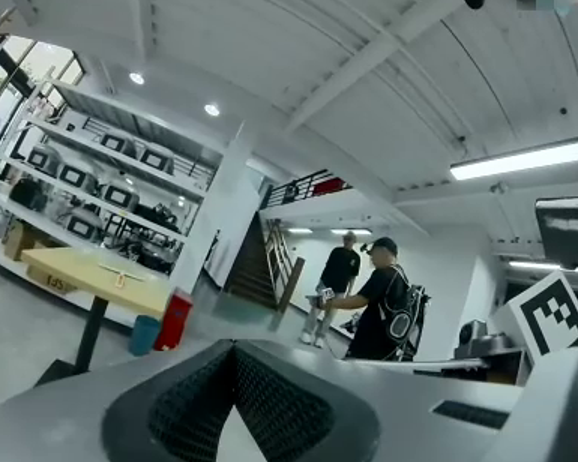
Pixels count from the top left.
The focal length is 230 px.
the point at (350,96) distance to camera = 2.10 meters
the point at (57,270) compared to the point at (173,149), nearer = the point at (57,270)
the point at (409,177) distance to camera = 3.05 meters
depth of the point at (93,54) = 1.58 meters
the point at (99,50) z distance from camera = 1.58 meters
